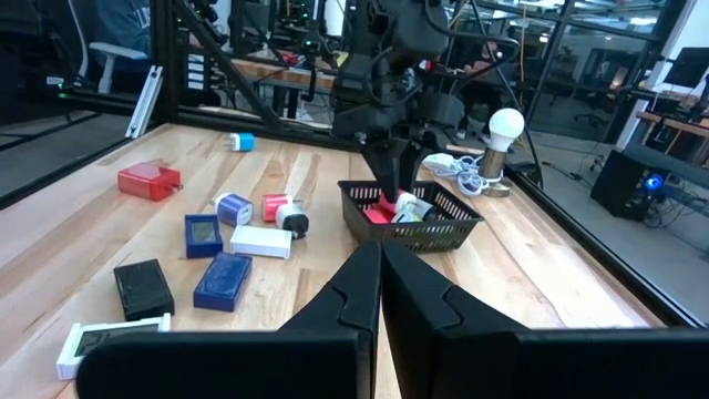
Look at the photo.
> in the photo, does the blue block at (223, 282) have to go down or up to get to the red charger block at (149, 182)?
up
> which way must the blue block at (223, 282) travel sideways to end up centred in the photo?
right
> left or right: which way should the red charger block at (149, 182) move to be centred horizontally in the shot?
right
> If the gripper moves 10 cm straight forward, do its fingertips undershoot the position level with the blue block at (223, 282)?
yes
